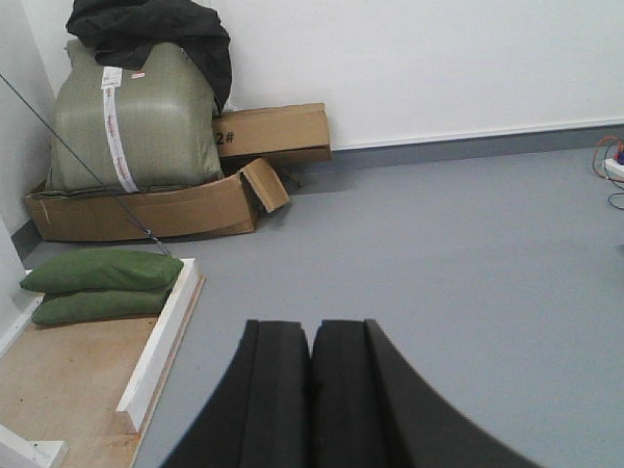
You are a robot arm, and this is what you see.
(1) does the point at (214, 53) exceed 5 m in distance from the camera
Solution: nope
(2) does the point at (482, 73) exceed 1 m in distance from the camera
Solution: yep
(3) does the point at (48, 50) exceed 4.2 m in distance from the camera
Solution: nope
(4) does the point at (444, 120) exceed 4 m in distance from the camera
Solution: nope
